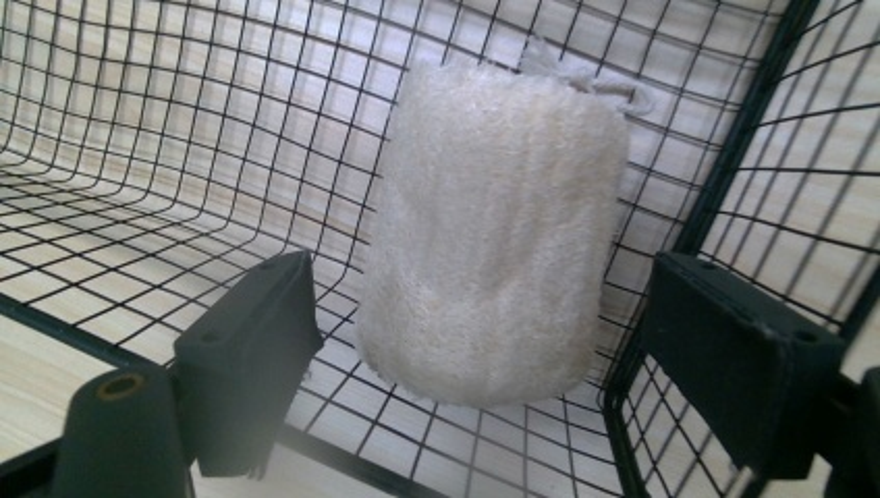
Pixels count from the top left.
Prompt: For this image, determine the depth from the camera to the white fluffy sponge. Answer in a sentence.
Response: Looking through the camera, the white fluffy sponge is about 9.9 centimetres away.

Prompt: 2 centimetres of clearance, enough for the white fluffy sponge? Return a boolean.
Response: False

